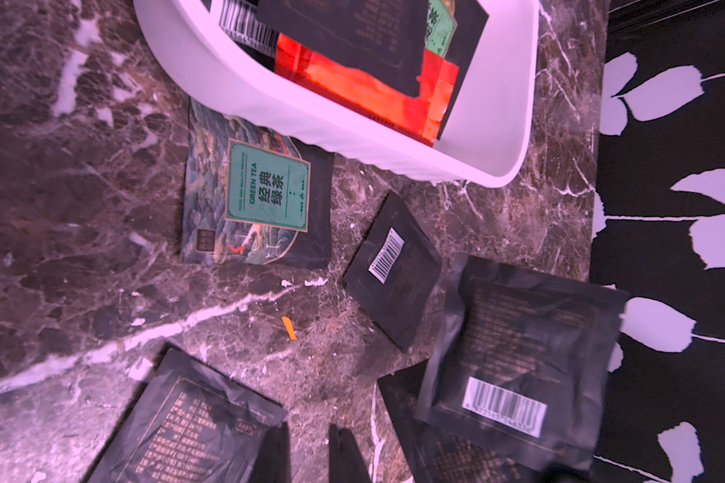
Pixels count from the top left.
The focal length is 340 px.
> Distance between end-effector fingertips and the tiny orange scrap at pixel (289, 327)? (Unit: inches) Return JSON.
{"estimate_in": 4.0}
